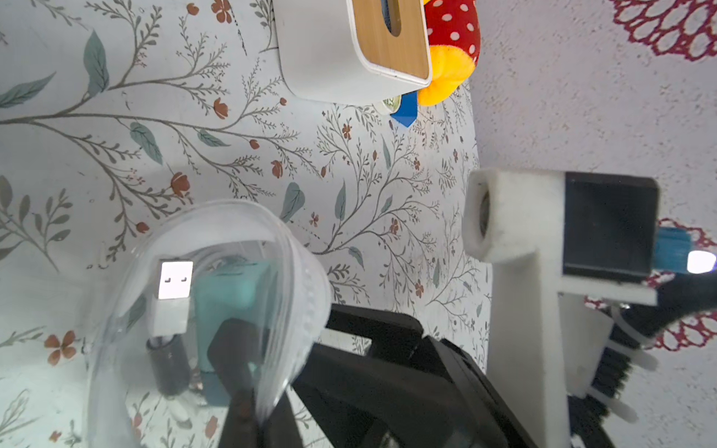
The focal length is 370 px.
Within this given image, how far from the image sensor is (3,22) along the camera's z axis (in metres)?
0.109

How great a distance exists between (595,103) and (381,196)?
436 mm

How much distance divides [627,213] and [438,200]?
0.342 meters

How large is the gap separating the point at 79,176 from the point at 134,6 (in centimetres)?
8.5

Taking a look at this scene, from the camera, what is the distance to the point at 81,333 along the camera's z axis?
13.1 centimetres

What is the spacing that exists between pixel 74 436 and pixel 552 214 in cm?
18.9

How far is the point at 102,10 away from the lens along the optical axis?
14.1 centimetres

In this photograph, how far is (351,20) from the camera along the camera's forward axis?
0.224 m

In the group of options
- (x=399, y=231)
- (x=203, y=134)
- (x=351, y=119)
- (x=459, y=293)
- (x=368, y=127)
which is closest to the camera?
(x=203, y=134)

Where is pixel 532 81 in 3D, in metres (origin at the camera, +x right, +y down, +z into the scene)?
(0.262, -0.213, 0.651)

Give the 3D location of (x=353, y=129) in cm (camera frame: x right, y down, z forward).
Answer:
(-0.7, -7.7, 31.9)

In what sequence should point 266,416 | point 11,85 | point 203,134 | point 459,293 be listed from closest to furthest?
point 266,416
point 11,85
point 203,134
point 459,293

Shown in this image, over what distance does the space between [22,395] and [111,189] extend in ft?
0.264

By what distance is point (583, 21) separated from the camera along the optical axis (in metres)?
0.607

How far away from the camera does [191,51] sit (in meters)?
0.180

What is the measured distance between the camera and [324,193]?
0.896 ft

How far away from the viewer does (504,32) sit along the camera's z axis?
25.84 inches

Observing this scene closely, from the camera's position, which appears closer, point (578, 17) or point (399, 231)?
point (399, 231)

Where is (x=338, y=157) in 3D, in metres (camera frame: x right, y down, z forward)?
(-0.019, -0.050, 0.294)

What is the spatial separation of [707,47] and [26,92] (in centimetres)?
71.7

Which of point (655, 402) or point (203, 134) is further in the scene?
point (655, 402)

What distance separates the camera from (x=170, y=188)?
167mm
